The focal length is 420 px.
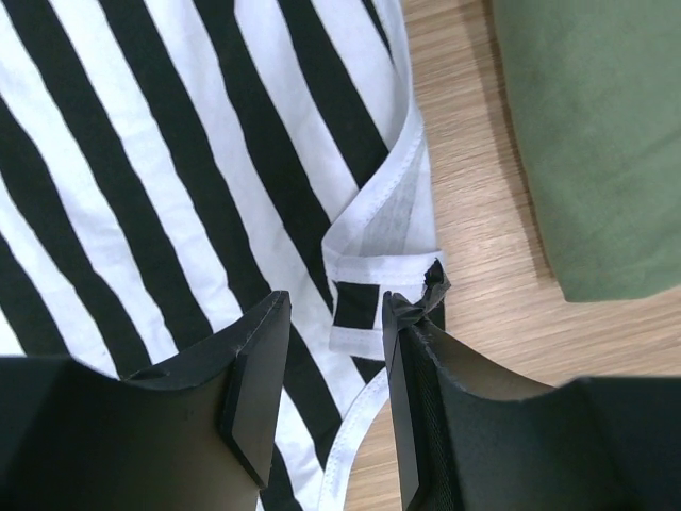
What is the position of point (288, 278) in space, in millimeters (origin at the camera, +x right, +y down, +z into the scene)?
(-26, 11, 203)

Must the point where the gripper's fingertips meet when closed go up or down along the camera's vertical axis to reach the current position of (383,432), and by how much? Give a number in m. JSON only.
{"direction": "down", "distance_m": 0.075}

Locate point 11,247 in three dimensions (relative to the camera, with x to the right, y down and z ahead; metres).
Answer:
(-0.162, -0.004, 0.201)

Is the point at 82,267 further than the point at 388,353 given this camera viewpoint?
Yes

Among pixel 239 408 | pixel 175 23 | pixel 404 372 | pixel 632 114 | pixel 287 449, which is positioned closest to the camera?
pixel 239 408

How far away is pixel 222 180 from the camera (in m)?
0.195

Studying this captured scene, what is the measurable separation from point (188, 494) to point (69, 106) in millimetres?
193

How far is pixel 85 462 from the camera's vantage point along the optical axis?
3.9 cm

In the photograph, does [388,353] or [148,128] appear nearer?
[388,353]

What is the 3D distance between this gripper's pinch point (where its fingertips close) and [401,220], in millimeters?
63

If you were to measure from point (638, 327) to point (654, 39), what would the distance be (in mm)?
130

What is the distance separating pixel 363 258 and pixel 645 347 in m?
0.148

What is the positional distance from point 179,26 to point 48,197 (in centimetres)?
10.2

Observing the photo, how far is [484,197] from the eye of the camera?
0.193 m

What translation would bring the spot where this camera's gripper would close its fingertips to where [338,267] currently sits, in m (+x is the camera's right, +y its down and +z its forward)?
(0.001, -0.012, 0.045)

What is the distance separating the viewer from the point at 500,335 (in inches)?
8.08

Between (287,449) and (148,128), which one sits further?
(287,449)

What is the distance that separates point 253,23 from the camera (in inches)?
7.16

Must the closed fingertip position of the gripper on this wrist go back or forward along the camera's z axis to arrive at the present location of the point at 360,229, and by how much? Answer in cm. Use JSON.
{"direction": "forward", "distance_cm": 4.7}

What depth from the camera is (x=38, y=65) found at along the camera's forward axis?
0.187 metres

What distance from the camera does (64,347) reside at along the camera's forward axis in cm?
21.1

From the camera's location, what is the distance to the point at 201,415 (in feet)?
0.198

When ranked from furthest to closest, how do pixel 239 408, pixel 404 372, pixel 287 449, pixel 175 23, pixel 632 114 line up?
1. pixel 287 449
2. pixel 175 23
3. pixel 632 114
4. pixel 404 372
5. pixel 239 408

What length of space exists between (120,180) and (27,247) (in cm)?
5.9

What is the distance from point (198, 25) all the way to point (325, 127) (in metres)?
0.071

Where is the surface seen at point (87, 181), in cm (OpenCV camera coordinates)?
(-12.1, -3.5, 19.6)

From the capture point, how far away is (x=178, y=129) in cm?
19.1
